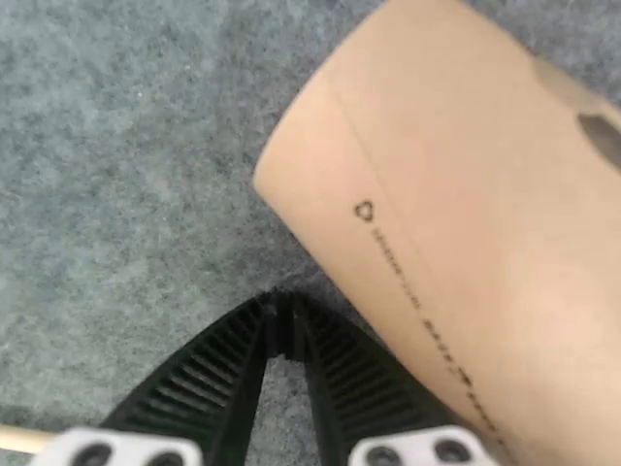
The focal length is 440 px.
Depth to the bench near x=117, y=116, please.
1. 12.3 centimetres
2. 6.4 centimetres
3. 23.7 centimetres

1

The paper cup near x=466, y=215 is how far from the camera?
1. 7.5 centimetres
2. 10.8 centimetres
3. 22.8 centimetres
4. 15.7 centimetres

1

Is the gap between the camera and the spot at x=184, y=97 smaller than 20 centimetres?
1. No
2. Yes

2

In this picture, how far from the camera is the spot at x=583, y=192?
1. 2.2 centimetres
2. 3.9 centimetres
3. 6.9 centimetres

3

